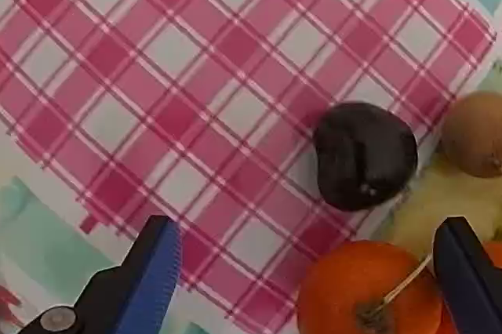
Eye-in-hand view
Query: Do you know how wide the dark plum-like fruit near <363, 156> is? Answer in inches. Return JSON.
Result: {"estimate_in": 1}
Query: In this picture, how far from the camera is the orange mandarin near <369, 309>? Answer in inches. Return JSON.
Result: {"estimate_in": 4}
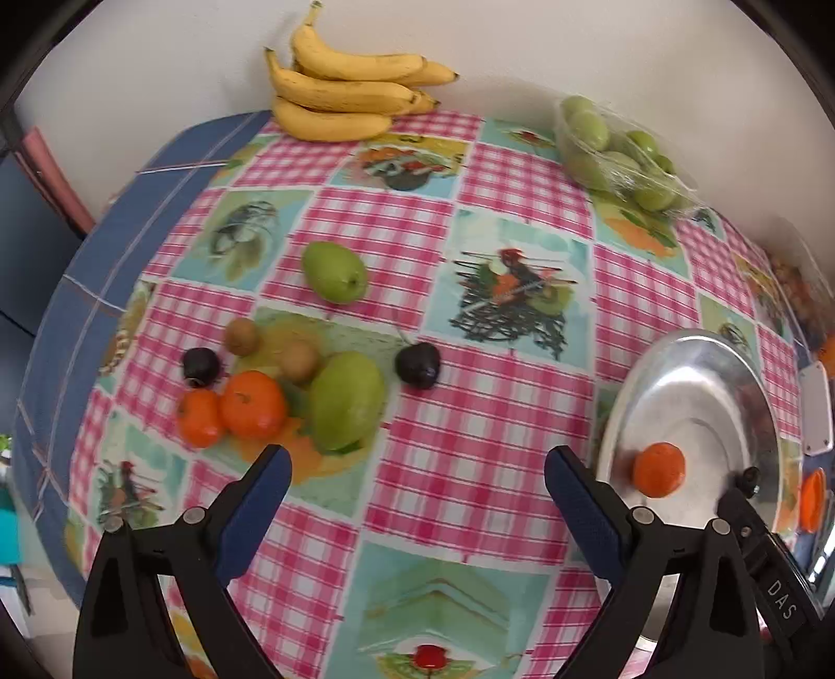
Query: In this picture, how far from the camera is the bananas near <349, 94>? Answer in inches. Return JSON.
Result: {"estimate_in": 10}
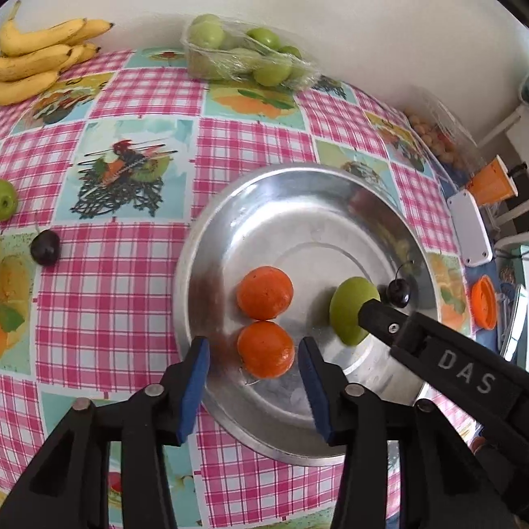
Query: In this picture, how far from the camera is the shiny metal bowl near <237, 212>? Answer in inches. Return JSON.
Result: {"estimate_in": 7}
